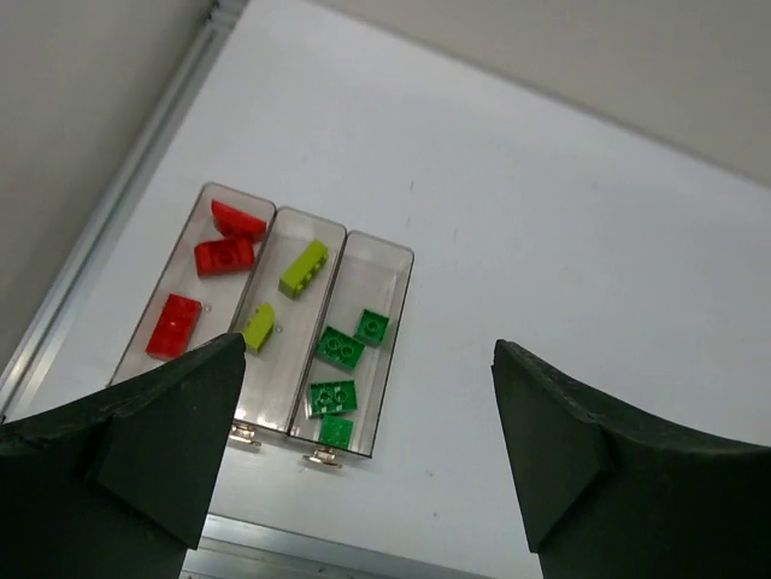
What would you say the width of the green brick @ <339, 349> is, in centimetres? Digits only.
4.8
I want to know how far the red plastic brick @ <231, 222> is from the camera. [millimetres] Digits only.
510
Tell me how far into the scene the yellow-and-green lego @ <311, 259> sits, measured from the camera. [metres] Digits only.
0.517
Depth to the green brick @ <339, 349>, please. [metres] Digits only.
0.508
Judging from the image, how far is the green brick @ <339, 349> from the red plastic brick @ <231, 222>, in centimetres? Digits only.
17.9
